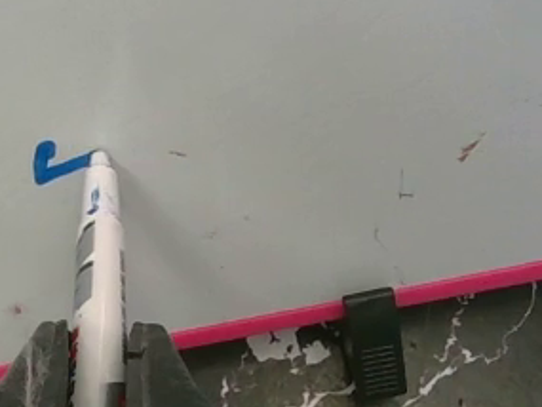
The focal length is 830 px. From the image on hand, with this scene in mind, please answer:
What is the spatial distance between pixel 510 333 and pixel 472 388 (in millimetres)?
19

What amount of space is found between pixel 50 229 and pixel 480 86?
4.15 inches

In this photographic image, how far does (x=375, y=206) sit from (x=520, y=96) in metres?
0.040

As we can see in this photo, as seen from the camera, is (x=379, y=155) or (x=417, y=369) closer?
(x=379, y=155)

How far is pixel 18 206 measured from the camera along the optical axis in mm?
195

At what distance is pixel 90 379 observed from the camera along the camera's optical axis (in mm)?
119

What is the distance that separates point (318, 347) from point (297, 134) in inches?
3.11

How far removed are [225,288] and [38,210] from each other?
0.172ft

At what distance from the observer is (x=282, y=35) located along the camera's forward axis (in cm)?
18.1

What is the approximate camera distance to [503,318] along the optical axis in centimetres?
24.7

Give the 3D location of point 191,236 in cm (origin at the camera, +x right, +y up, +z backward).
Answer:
(-2.0, -0.8, -20.6)

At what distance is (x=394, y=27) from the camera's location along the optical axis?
0.599 ft

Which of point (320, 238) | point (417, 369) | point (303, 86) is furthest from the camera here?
point (417, 369)

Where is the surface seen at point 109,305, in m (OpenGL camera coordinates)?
(-0.029, -0.018, -0.142)

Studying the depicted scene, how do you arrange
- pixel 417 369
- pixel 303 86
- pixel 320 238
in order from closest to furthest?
pixel 303 86
pixel 320 238
pixel 417 369

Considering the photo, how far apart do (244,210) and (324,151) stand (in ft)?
0.079

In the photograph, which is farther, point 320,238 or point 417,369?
point 417,369

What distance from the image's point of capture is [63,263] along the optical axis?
20.6 cm

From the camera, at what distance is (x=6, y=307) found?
0.692 feet

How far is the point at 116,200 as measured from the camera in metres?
0.180

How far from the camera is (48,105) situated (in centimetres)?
18.2

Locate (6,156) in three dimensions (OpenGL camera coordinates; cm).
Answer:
(-6.2, 1.1, -18.8)
